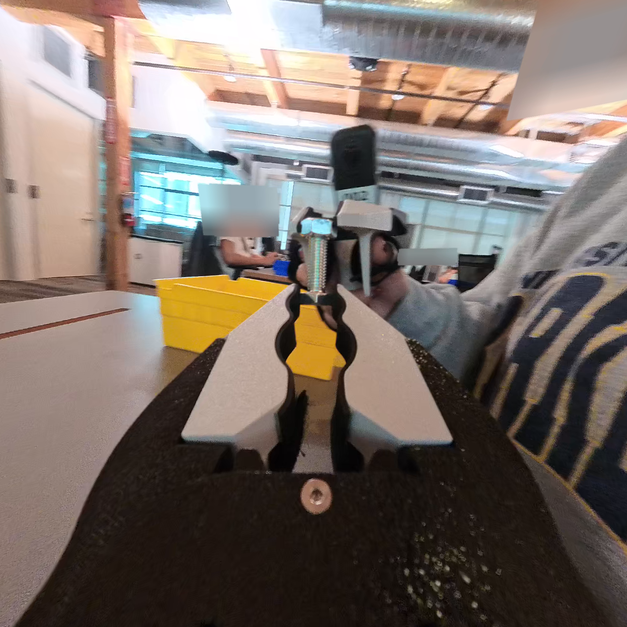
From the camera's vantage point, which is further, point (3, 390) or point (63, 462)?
point (3, 390)

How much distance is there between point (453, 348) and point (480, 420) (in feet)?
0.90

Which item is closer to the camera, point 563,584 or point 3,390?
point 563,584

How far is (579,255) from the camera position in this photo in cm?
24.1

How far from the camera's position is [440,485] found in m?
0.06

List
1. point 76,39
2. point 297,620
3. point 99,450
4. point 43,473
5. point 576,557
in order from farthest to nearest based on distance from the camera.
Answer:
point 76,39 → point 99,450 → point 43,473 → point 576,557 → point 297,620

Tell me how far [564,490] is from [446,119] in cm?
567.6

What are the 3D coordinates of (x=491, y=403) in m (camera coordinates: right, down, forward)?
(0.174, 0.088, 0.257)

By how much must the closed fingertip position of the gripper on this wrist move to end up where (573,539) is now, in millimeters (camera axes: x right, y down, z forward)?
(152, 148, 2)

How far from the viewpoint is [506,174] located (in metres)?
4.45

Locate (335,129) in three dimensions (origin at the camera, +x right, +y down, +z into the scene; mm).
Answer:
(357, -2945, 4203)

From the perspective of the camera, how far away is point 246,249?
2076 millimetres

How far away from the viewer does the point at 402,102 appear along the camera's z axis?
4158 millimetres

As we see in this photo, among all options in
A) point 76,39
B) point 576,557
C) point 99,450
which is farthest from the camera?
point 76,39

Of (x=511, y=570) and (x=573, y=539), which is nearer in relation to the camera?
(x=511, y=570)

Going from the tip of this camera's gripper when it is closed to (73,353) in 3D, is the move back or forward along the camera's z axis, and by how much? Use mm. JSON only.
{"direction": "forward", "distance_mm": 195}

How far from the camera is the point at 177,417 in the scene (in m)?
0.07

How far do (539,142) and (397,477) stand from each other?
226.84 inches

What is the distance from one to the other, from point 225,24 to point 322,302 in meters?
3.27

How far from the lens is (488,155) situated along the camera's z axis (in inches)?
164.61

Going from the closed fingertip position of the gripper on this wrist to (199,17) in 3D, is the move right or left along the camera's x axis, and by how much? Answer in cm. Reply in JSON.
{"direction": "left", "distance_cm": 93.7}

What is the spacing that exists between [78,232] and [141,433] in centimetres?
547.8

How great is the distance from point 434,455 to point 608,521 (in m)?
0.17

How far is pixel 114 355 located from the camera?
35.9cm

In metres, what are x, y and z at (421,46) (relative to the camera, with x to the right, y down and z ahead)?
(0.866, -2.145, 2.116)

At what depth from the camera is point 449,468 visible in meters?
0.06

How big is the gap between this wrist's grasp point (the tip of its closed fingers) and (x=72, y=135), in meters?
5.49
